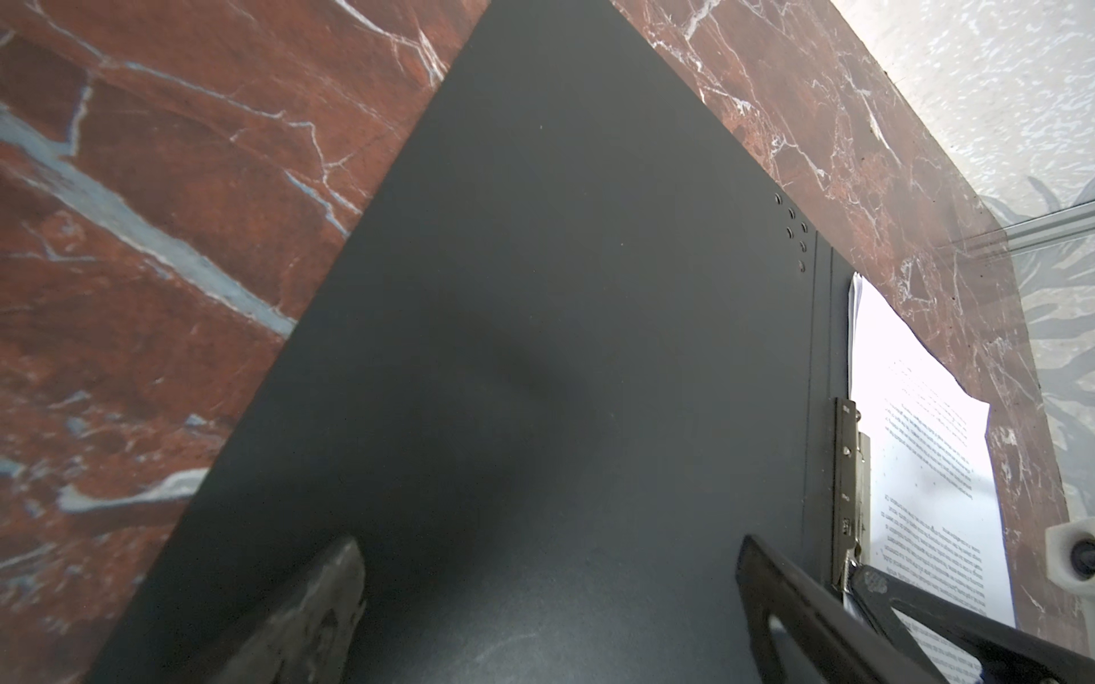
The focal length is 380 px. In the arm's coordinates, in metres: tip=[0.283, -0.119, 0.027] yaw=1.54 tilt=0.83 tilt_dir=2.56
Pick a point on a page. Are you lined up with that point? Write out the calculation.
Page: at (937, 533)
Spot straight below the gripper: (500, 536)
Offset right in the picture ≈ 0.323 m
Offset up in the picture ≈ -0.038 m
Picture right, in the arm's axes = (cos(yaw), sin(yaw)) = (cos(1.54), sin(1.54)) = (0.031, 1.000)
Picture up, in the arm's axes = (-sin(yaw), cos(yaw)) = (-1.000, 0.031)
Move = offset right × picture right + offset up × picture up = 0.323 × (0.031, 1.000) + (-0.038) × (-1.000, 0.031) = (0.048, 0.322) m
Target = tip + move = (0.283, -0.119) + (0.048, 0.322) = (0.331, 0.203) m
Length of the move = √(0.048² + 0.322²) = 0.326 m
Lined up (within 0.02 m)? 0.326 ≥ 0.02, so no
